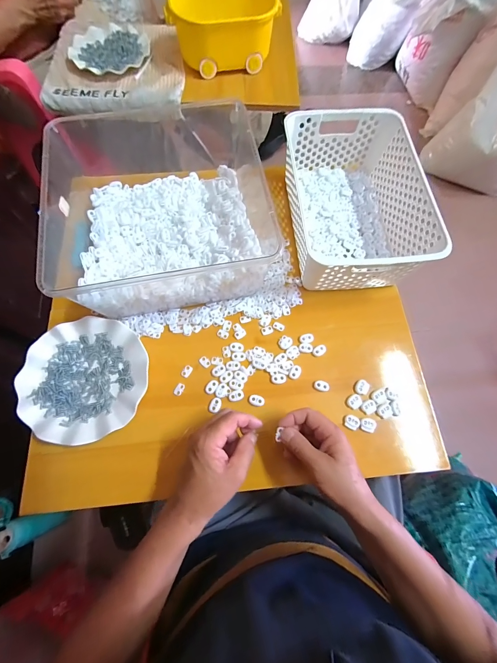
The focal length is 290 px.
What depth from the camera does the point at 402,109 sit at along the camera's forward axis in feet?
4.74

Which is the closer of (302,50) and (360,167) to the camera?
(360,167)

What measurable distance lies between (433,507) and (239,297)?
0.63 m

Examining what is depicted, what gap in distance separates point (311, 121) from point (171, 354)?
47.0 centimetres

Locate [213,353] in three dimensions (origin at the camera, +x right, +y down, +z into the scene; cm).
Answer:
(-5.6, 3.5, 45.8)

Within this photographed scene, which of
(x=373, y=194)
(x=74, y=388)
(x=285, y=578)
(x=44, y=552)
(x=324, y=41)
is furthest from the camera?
(x=324, y=41)

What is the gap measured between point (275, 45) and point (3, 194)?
2.565 feet

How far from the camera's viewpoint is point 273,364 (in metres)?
0.45

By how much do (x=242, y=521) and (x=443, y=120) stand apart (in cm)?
176.3

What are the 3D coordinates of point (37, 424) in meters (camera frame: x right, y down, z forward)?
(-0.297, 0.130, 0.401)

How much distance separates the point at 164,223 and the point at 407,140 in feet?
1.41

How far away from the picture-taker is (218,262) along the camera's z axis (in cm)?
43.7

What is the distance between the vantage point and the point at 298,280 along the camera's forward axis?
1.654 feet

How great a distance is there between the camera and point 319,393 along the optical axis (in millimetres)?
439

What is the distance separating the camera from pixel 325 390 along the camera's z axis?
43.9cm

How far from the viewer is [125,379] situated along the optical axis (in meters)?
0.43

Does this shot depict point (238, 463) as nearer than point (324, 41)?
Yes

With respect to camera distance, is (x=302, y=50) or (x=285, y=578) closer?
(x=285, y=578)

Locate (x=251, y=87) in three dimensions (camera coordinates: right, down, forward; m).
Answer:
(0.007, -0.586, 0.684)

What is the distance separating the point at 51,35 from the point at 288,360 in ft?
3.47

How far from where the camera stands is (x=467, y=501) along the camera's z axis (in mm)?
617

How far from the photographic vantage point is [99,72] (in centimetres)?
65.6

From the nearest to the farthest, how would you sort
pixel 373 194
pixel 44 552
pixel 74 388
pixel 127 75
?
pixel 74 388 < pixel 373 194 < pixel 127 75 < pixel 44 552
